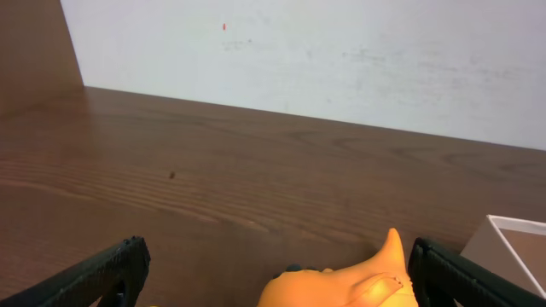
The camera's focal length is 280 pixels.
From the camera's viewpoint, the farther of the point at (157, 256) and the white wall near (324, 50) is the white wall near (324, 50).
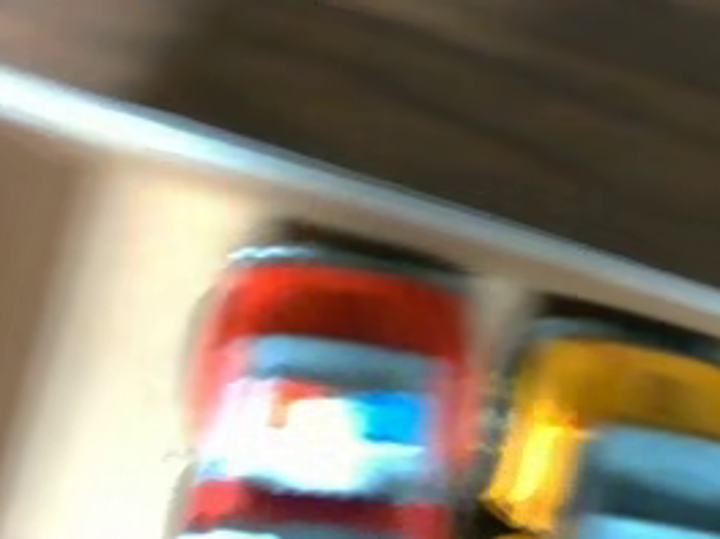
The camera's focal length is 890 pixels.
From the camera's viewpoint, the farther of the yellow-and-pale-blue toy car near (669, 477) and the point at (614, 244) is the point at (614, 244).
